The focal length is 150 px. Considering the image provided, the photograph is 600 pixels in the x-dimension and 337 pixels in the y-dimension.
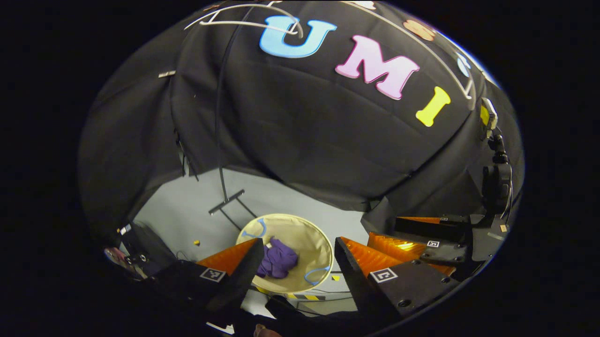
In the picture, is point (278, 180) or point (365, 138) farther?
point (278, 180)

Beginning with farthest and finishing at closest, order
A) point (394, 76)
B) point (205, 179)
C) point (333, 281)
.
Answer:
point (205, 179)
point (333, 281)
point (394, 76)

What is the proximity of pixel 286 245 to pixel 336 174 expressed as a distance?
1.847 feet

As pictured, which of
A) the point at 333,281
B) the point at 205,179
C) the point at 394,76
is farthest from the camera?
the point at 205,179

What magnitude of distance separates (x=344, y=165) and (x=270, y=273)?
74.9cm

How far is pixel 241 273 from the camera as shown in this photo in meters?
0.074

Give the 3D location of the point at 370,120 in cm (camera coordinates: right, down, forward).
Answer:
(34.1, -27.7, 63.1)

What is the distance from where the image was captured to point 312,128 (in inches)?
28.97

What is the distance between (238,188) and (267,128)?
0.547 m

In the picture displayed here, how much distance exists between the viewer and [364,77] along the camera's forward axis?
490 mm

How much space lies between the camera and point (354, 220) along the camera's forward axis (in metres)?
0.961

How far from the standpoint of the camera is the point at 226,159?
1.017m

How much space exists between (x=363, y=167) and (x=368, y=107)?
41.1cm

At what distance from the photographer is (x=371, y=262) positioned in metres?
0.082

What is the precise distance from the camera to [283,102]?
0.657 m

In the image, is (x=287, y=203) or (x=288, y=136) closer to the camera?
(x=288, y=136)

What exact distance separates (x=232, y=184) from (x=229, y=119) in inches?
21.28

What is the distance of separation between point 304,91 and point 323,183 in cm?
67.1

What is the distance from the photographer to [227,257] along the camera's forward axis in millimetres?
92

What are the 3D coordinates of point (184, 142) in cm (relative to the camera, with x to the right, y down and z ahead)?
(-83.8, -23.9, 83.8)

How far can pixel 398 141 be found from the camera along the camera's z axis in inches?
26.06

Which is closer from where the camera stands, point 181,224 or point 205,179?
point 181,224

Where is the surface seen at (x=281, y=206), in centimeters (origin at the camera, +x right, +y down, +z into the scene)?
(-12.3, 27.4, 99.2)
